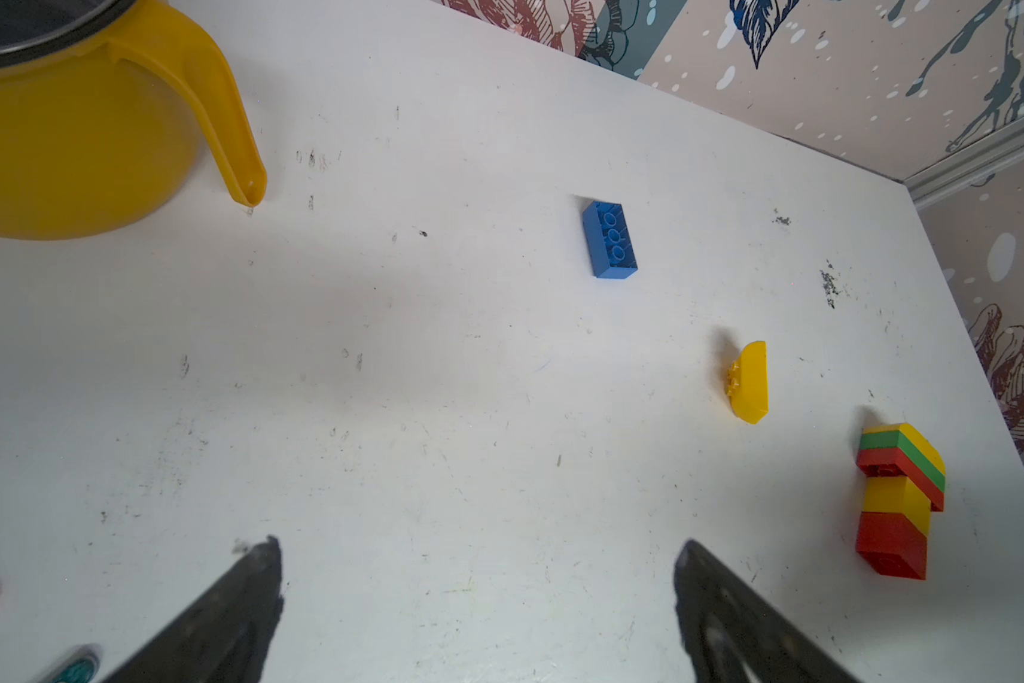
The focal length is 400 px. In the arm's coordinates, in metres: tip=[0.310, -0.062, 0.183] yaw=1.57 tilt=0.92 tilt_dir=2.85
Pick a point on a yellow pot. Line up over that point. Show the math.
Yellow pot: pixel (49, 146)
Where the gripper would land: (376, 532)
Gap right in the image: about -0.165 m
Gap up in the image: about 0.148 m
Image right, in the arm's axes = (cos(yaw), sin(yaw)) = (cos(1.57), sin(1.57)) = (0.001, 1.000)
Image up, in the arm's axes = (-sin(yaw), cos(yaw)) = (-1.000, 0.001)
Move = gap right * image right + gap up * image up = -0.165 * (0.001, 1.000) + 0.148 * (-1.000, 0.001) = (-0.148, -0.165) m
Goal = tip + move = (0.310, -0.062) + (-0.148, -0.165) = (0.162, -0.227) m
Length of the move = sqrt((-0.148)^2 + (-0.165)^2) = 0.222 m
Already lined up (within 0.02 m)? 0.222 >= 0.02, so no
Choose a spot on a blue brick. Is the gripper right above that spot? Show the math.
Blue brick: pixel (603, 221)
Where the gripper would land: (376, 532)
Gap right in the image: about 0.176 m
Gap up in the image: about 0.235 m
Image right, in the arm's axes = (cos(yaw), sin(yaw)) = (cos(1.57), sin(1.57)) = (0.001, 1.000)
Image up, in the arm's axes = (-sin(yaw), cos(yaw)) = (-1.000, 0.001)
Move = gap right * image right + gap up * image up = 0.176 * (0.001, 1.000) + 0.235 * (-1.000, 0.001) = (-0.235, 0.176) m
Goal = tip + move = (0.310, -0.062) + (-0.235, 0.176) = (0.075, 0.114) m
Length of the move = sqrt((-0.235)^2 + 0.176^2) = 0.294 m
Lined up (within 0.02 m)? 0.294 >= 0.02, so no
